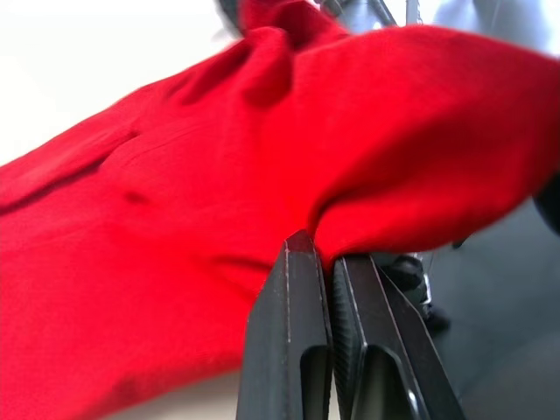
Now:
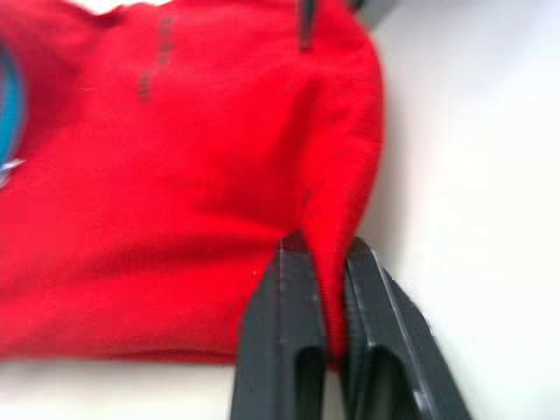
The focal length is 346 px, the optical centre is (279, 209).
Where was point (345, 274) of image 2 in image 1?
on the gripper
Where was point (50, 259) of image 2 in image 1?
out of view
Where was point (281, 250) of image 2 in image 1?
on the gripper
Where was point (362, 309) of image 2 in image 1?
on the gripper
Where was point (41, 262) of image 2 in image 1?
out of view
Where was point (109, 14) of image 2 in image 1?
out of view
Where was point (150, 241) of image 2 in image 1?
out of view
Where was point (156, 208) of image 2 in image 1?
out of view
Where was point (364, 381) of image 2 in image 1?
on the gripper
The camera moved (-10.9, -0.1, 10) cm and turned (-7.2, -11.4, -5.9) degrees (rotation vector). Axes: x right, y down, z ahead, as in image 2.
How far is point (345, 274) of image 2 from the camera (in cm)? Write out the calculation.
Same point in image 1: it moves with the camera, so can't triangulate
Depth ≈ 7.0 cm
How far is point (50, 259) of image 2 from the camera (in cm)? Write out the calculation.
Same point in image 1: out of view, so can't triangulate
Depth ≈ 10.7 cm
